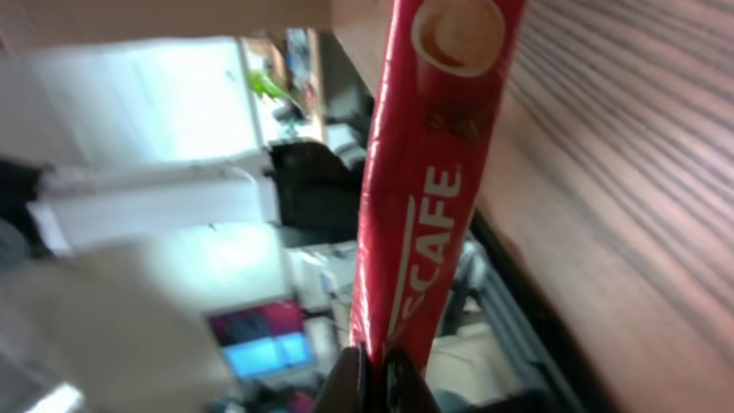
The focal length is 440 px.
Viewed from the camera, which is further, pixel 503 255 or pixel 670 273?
pixel 503 255

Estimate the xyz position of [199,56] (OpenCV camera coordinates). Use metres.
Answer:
(-0.845, -0.760, 2.212)

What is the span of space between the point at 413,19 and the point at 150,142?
105.46 inches

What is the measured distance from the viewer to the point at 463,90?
8.2 cm

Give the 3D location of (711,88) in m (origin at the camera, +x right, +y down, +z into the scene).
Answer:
(0.131, -0.045, 0.160)

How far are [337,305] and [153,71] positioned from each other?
5.034ft

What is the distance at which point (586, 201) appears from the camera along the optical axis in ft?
0.788

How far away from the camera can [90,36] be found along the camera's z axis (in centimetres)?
77.2

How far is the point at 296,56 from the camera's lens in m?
1.933

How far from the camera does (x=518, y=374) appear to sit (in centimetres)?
33.0

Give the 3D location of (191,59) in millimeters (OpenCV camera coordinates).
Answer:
(-886, -746, 2212)

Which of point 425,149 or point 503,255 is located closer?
point 425,149

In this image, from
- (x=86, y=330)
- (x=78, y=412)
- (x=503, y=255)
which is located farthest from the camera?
(x=78, y=412)

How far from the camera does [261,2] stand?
805mm

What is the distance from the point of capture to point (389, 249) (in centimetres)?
8.8

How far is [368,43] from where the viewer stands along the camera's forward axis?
25.10 inches

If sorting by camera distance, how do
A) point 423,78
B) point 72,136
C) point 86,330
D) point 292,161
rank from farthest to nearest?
point 86,330 → point 72,136 → point 292,161 → point 423,78

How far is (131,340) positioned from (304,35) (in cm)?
277.2

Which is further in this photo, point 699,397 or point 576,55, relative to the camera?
point 576,55

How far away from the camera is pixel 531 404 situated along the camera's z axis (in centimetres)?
30.9

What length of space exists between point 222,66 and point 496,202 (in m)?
2.230

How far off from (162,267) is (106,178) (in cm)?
297.8

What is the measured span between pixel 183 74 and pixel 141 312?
1904 millimetres
